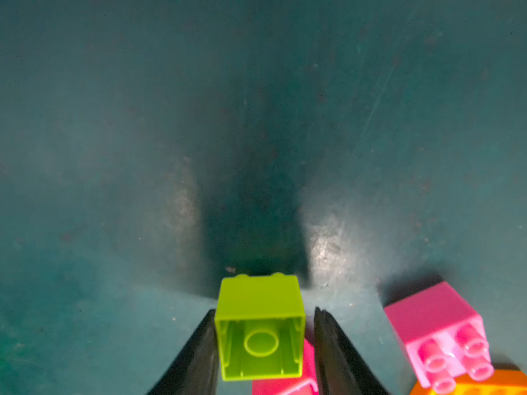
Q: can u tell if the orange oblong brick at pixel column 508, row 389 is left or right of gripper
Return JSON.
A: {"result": "right"}
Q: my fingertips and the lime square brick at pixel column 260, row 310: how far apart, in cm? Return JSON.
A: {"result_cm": 2.4}
